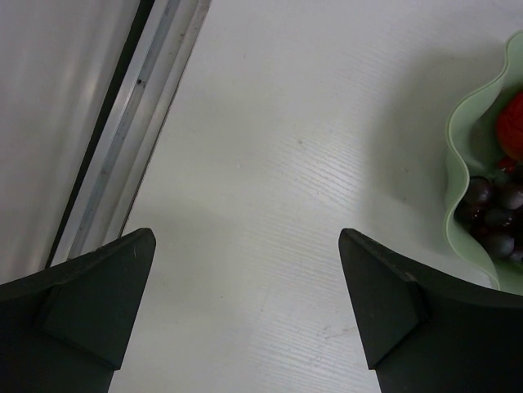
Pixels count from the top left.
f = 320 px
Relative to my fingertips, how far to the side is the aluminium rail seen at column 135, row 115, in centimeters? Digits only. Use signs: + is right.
-8.5

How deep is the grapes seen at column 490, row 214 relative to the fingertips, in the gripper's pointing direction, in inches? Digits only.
2.5

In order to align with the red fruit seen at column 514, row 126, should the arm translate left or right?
right

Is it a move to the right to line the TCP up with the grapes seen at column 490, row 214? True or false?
true

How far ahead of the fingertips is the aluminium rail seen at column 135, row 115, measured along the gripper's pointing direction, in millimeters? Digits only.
117

